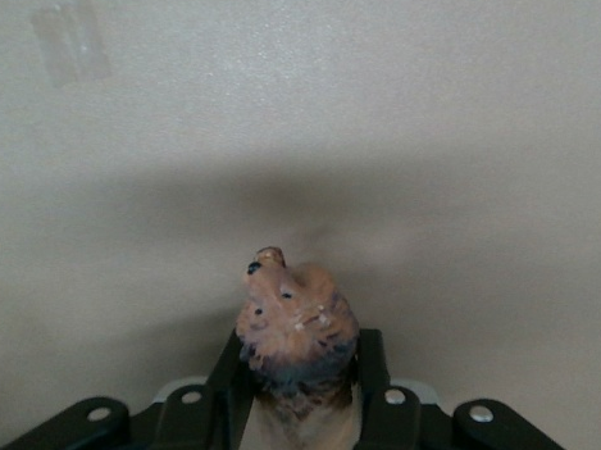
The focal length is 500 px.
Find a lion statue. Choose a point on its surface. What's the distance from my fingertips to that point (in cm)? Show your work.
Where the fingertips would meet: pixel (304, 358), depth ≈ 16.4 cm
Lion statue: pixel (294, 339), depth ≈ 13.1 cm
Ahead = object depth - fingertip depth = 13.1 - 16.4 = -3.3 cm
Right of the fingertips ≈ -0.1 cm
Down from the fingertips ≈ -1.8 cm
Total distance = √(ahead² + right² + down²) = √((-3.3)² + (-0.1)² + (-1.8)²) = 3.8 cm
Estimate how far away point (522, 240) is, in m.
0.207
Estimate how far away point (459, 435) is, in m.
0.106
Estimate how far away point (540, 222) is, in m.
0.207
